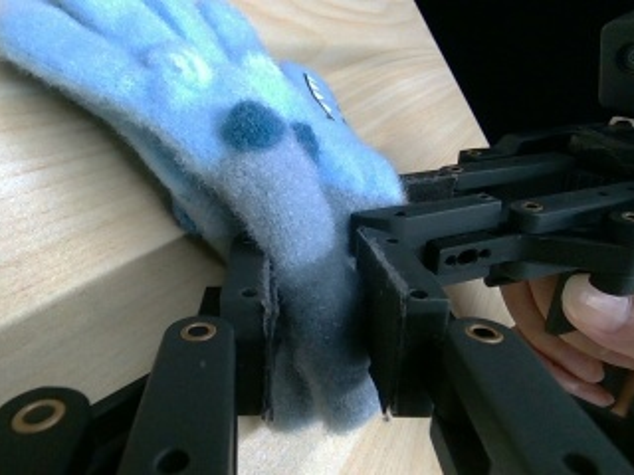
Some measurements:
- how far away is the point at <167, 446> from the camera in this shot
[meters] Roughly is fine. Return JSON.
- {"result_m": 0.05}
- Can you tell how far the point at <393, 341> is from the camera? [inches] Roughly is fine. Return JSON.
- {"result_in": 3}
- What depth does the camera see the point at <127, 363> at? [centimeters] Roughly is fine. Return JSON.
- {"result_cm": 8}
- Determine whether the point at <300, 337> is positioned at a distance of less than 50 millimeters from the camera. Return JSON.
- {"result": false}
